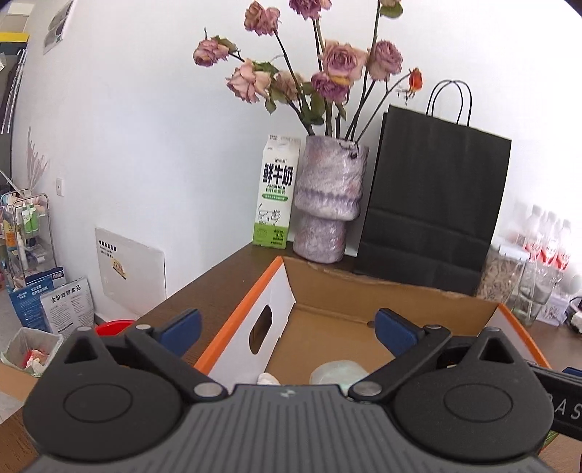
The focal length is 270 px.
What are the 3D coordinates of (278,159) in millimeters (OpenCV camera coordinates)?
(-20, -165, 517)

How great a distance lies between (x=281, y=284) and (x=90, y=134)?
102.6 centimetres

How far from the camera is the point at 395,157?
0.440 m

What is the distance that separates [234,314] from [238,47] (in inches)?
25.90

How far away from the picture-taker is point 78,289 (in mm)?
999

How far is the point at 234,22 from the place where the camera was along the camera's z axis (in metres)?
0.534

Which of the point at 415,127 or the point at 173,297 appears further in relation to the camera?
the point at 415,127

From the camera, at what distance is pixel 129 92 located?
69.2cm

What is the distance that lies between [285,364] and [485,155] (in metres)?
0.467

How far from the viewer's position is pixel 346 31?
46.9cm

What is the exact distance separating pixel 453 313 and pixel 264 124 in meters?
0.553

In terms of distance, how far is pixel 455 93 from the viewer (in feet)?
1.412

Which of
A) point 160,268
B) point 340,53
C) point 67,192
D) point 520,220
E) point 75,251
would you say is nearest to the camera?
point 340,53

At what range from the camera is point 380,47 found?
1.075 feet

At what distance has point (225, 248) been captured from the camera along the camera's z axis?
73.1cm

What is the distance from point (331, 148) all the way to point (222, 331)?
369mm

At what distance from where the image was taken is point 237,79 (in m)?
0.362

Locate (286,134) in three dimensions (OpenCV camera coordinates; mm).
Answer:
(-5, -250, 593)

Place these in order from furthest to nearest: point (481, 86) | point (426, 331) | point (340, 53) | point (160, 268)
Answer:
1. point (160, 268)
2. point (481, 86)
3. point (340, 53)
4. point (426, 331)

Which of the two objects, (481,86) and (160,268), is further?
(160,268)

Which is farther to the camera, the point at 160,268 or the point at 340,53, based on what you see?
the point at 160,268

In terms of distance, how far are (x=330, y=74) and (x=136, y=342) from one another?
0.401 metres

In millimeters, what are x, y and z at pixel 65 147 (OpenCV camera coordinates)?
(-1030, -440, 876)
